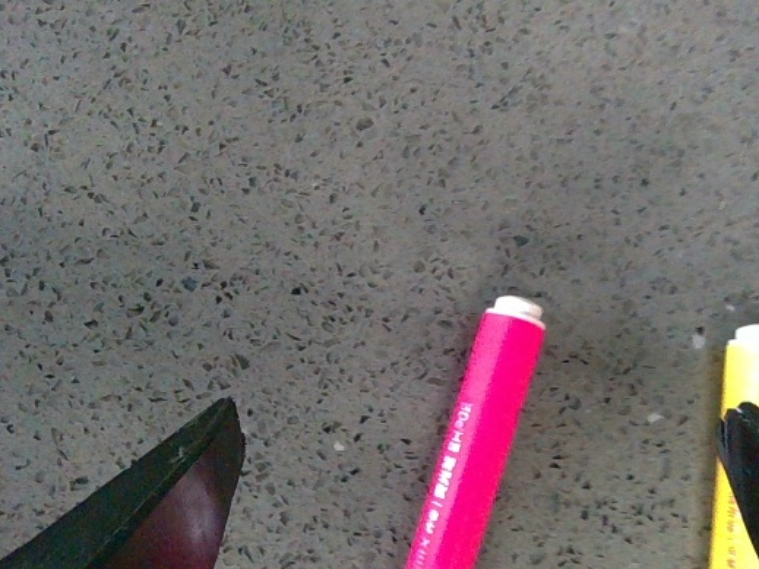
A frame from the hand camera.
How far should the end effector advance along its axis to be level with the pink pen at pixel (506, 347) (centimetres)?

3.5 centimeters.

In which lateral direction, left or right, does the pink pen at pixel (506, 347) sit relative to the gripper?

Right.

